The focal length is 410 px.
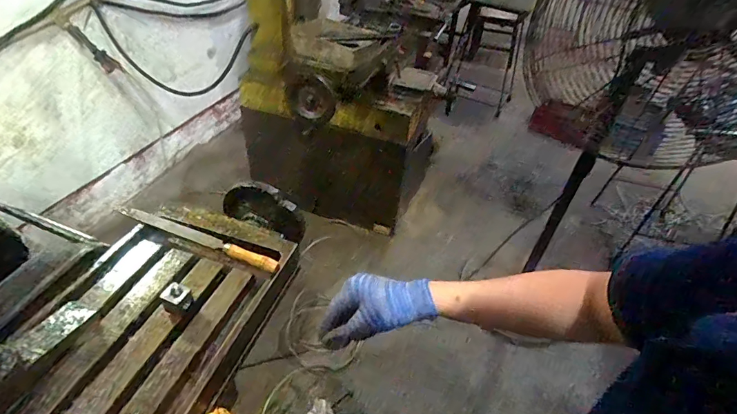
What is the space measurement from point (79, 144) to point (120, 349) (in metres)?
1.53

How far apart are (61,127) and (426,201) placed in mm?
1561

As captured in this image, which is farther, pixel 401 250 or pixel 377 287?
pixel 401 250

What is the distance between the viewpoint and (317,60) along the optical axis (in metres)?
1.21

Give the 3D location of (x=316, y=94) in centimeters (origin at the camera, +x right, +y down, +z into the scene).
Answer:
(-15.0, -32.5, 117.6)

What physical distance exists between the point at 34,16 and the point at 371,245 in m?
1.58

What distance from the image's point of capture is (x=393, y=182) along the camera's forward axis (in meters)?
1.97

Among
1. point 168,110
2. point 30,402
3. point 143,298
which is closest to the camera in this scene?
point 30,402

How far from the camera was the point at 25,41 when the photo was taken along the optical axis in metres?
1.34

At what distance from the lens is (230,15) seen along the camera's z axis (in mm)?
2144

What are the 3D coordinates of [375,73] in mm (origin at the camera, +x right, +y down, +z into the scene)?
(22, -458, 1399)

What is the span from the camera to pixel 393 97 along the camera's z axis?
5.103 feet

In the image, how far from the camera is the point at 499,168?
2.05 meters

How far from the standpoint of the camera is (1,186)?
4.608 feet

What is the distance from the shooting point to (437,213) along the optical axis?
2073 millimetres

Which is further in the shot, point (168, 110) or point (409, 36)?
point (168, 110)

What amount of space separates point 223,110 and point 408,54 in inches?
52.04

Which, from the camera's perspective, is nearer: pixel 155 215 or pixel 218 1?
pixel 155 215

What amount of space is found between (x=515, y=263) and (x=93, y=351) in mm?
1836

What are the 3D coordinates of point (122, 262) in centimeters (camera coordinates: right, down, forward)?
(-33.8, 7.6, 56.0)

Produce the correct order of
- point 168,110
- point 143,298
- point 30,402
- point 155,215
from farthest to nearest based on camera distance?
point 168,110 → point 155,215 → point 143,298 → point 30,402

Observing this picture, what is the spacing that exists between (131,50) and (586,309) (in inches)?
75.76

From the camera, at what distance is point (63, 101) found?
1529 millimetres
